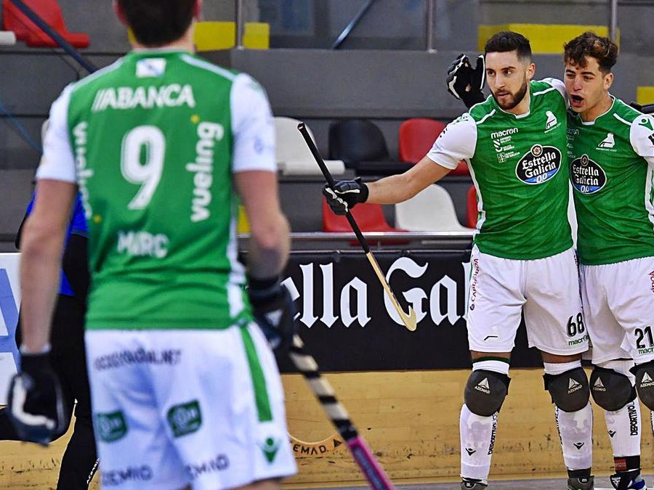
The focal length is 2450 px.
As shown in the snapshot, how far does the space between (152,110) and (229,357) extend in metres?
0.61

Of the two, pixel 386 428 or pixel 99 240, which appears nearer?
pixel 99 240

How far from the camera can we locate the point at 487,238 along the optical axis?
11.6m

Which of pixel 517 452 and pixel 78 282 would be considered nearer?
pixel 78 282

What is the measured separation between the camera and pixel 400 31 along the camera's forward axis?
20622 millimetres

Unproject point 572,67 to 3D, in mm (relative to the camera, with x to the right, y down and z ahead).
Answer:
(1166, -846, 11651)

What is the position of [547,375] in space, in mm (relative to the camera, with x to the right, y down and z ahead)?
(1065, 632, 11839)

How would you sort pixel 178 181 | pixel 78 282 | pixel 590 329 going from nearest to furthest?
pixel 178 181 → pixel 78 282 → pixel 590 329

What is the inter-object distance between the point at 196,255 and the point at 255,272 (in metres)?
0.47

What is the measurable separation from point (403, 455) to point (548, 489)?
2.86ft

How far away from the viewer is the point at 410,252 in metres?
14.1

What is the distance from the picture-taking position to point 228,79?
19.3ft

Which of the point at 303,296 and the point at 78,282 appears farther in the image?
the point at 303,296

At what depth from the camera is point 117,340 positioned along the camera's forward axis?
581cm

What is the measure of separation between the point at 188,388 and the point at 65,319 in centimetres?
441

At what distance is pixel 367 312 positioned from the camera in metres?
13.9

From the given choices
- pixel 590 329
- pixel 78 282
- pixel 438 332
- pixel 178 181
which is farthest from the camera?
pixel 438 332

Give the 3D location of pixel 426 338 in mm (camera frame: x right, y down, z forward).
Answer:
(566, 535, 13998)

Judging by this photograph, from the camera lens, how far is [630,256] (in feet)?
38.2

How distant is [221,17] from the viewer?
19863 mm

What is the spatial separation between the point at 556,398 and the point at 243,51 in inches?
332

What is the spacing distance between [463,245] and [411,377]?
190 inches

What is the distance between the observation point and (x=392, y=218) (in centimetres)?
1987
